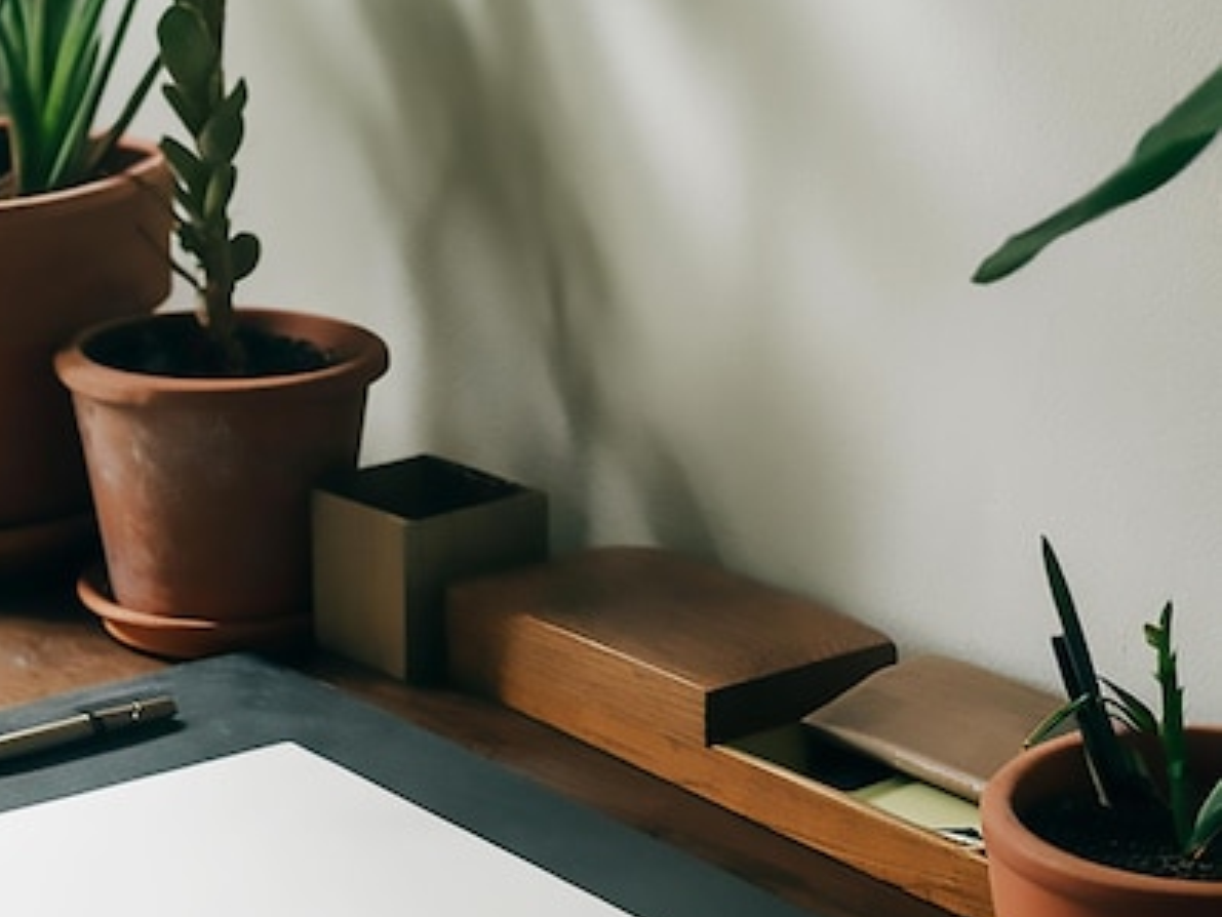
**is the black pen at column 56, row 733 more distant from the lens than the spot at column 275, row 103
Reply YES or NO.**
NO

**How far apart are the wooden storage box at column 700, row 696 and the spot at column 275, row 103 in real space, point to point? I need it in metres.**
around 0.60 meters

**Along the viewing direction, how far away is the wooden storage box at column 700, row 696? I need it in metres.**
around 2.04 meters

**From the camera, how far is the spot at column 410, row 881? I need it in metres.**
around 1.96 meters

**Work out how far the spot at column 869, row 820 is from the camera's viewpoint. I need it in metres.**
around 1.96 meters

